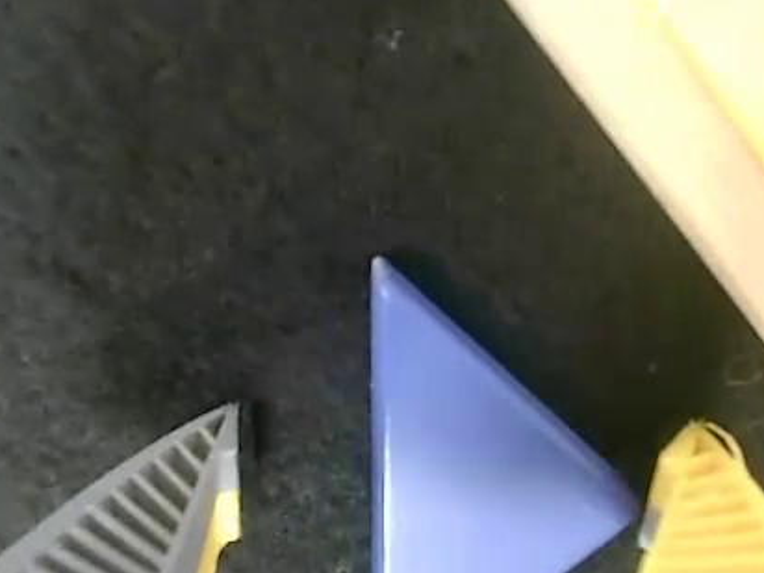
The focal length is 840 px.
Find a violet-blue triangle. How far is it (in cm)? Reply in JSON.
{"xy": [468, 486], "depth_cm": 10.3}
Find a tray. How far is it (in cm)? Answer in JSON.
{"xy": [675, 160], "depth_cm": 8.9}
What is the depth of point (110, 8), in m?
0.086
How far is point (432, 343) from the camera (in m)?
0.098
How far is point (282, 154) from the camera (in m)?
0.091
